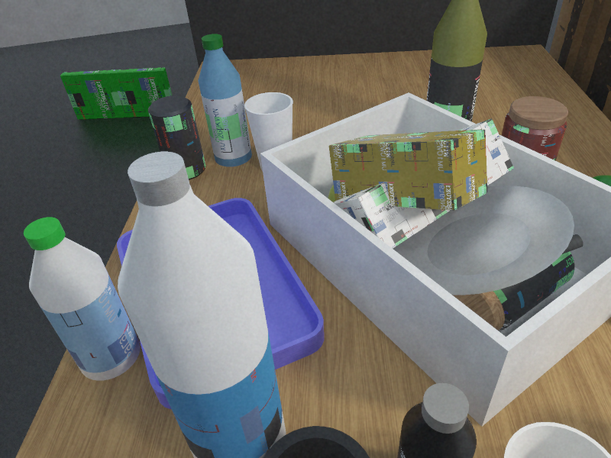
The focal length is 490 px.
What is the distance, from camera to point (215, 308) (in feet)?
0.948

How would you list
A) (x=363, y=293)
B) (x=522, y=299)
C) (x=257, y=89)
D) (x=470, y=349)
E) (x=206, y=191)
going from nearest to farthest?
(x=470, y=349) < (x=522, y=299) < (x=363, y=293) < (x=206, y=191) < (x=257, y=89)

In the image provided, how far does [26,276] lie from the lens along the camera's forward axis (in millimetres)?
1624

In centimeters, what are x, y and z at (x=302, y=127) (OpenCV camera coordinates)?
(-0.5, -18.9, 91.7)

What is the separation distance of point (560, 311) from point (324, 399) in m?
0.236

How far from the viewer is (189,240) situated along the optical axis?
0.278 meters

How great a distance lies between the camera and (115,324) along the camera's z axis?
500 millimetres

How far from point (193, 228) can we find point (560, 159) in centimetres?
70.3

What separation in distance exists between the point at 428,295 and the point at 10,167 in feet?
7.332

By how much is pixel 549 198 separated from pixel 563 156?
29.8cm

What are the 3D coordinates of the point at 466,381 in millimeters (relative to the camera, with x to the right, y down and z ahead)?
(149, 141, 454)

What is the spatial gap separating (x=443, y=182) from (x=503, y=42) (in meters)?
0.838

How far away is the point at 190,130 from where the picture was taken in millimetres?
761

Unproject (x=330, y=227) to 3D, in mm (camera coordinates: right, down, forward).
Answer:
(28, -1, 554)

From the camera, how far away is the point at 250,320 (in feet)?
1.049

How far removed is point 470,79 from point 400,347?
0.432m

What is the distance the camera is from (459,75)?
2.394 feet

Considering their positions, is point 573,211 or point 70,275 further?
point 573,211

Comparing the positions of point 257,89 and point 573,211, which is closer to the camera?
point 573,211

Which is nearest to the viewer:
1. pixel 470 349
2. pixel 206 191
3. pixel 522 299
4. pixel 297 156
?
pixel 470 349

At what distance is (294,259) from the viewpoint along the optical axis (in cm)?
65.2

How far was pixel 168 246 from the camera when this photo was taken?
10.82 inches
